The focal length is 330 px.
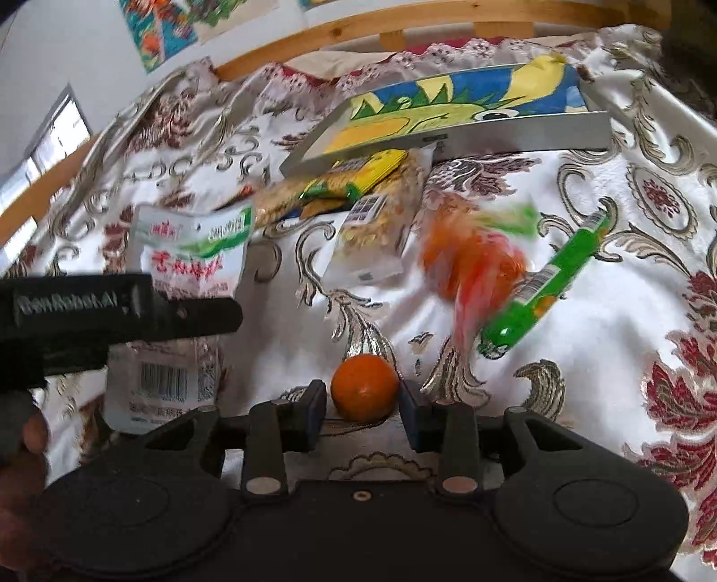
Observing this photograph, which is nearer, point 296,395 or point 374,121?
point 296,395

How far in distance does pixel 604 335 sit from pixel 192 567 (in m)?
0.177

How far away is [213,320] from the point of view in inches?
5.09

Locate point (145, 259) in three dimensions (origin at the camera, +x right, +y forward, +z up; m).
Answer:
(-0.131, 0.171, 0.030)

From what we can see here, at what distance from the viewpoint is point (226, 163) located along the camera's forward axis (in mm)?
423

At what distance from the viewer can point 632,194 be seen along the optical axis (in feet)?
0.589

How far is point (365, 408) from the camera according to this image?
0.129 m

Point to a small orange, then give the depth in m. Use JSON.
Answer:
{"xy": [364, 387], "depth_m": 0.128}

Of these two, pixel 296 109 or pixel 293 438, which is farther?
pixel 296 109

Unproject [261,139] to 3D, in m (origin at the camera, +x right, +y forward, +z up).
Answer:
(-0.166, 0.484, 0.278)

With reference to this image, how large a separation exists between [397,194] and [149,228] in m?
0.164

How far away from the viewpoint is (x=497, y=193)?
0.218m

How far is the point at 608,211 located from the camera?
0.597 feet

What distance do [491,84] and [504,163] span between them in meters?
0.253

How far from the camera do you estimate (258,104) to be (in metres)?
0.532

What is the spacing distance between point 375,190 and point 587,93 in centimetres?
27.6

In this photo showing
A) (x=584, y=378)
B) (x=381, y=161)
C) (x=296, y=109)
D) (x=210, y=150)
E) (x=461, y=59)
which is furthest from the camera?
(x=296, y=109)

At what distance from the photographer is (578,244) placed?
170mm
